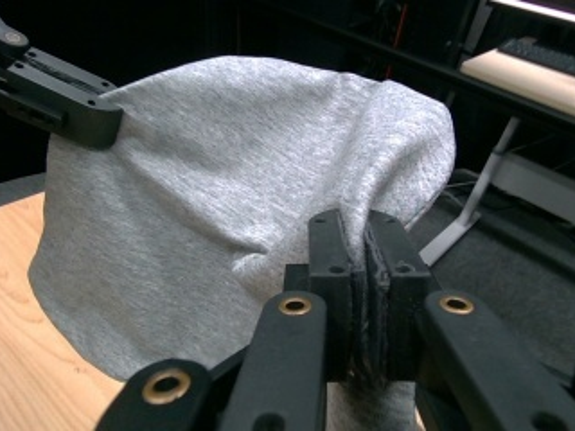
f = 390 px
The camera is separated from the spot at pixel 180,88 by 183 millimetres.
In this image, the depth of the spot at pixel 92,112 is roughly 172 millimetres.
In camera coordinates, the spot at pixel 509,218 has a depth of 1715 millimetres.
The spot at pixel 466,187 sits 1840 millimetres from the camera.
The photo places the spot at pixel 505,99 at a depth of 810 millimetres.
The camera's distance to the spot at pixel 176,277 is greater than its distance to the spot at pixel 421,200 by 52 millimetres.
